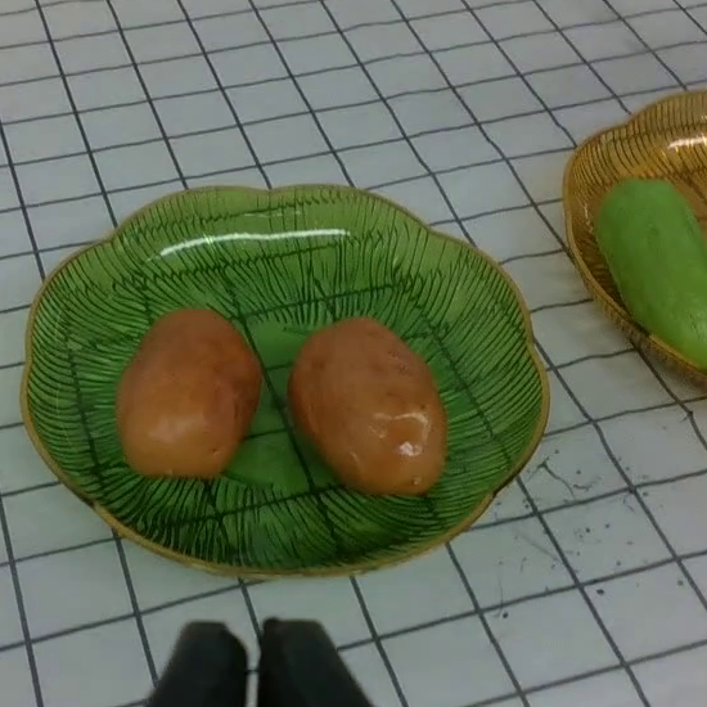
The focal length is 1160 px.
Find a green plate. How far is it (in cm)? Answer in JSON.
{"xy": [295, 259], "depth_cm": 61.6}
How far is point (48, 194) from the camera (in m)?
0.675
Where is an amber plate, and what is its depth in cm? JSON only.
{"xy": [706, 140], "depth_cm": 67.8}
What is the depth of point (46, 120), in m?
0.718
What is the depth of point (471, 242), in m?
0.649
